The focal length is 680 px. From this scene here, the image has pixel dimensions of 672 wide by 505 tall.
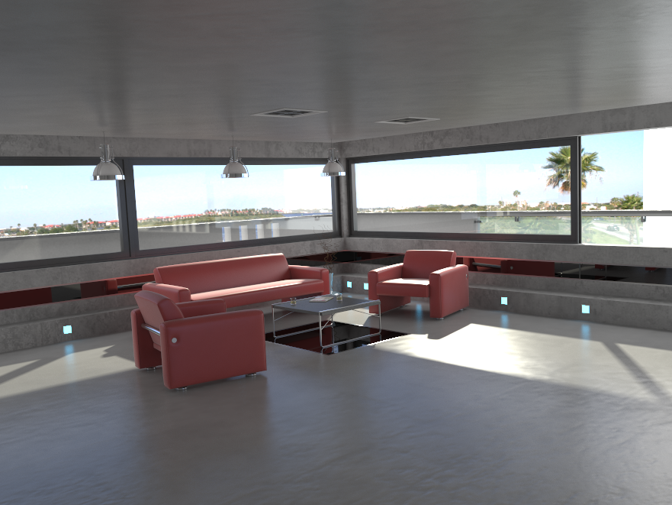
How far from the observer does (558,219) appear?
9.71m

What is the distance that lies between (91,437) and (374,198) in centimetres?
797

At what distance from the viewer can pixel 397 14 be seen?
3191mm

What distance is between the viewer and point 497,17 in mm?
3316

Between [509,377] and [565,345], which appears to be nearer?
[509,377]

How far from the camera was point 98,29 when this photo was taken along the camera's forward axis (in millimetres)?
3272

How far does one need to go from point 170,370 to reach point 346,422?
1.96 m

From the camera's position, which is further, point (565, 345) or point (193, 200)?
point (193, 200)

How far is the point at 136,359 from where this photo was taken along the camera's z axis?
285 inches

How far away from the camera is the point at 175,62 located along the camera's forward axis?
13.5ft

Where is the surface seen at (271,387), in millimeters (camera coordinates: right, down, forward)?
(-610, 1288, 6438)

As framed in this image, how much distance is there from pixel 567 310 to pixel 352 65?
5.90 meters

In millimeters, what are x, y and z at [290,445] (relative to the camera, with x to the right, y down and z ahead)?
(-329, 1410, 4924)

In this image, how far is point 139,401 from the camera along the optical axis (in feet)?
20.3

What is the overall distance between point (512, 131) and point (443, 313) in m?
2.90

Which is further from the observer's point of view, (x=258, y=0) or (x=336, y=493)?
(x=336, y=493)

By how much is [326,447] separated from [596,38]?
3216mm

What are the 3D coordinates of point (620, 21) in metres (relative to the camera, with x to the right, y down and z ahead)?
(1.48, -1.19, 3.50)

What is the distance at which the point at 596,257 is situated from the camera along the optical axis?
29.9 feet

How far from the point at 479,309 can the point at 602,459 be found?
572 cm

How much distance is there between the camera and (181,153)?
1049 cm

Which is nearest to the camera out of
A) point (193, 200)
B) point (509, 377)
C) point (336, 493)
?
point (336, 493)

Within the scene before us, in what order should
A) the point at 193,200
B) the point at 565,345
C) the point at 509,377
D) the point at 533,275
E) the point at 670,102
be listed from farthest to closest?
1. the point at 193,200
2. the point at 533,275
3. the point at 670,102
4. the point at 565,345
5. the point at 509,377
